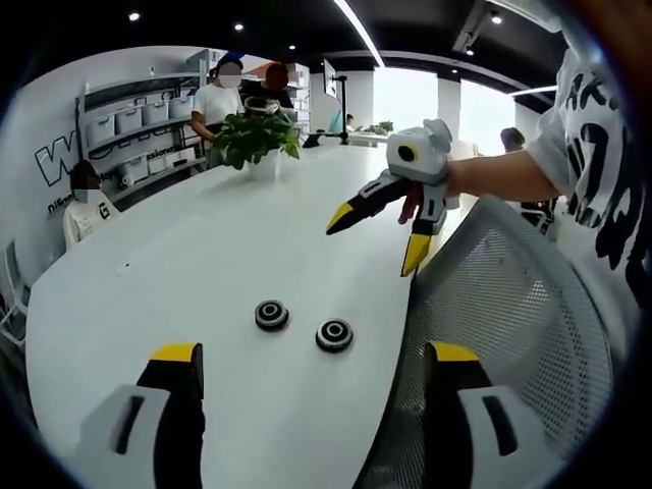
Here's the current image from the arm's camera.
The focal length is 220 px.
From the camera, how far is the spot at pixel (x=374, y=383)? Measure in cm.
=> 20.2 cm
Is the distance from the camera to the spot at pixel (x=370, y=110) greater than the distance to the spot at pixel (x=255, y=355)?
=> Yes
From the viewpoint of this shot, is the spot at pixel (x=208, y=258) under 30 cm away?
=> No
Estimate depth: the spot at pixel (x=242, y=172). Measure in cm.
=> 102.0 cm
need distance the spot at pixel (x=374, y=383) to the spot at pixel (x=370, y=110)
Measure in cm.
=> 572.4 cm
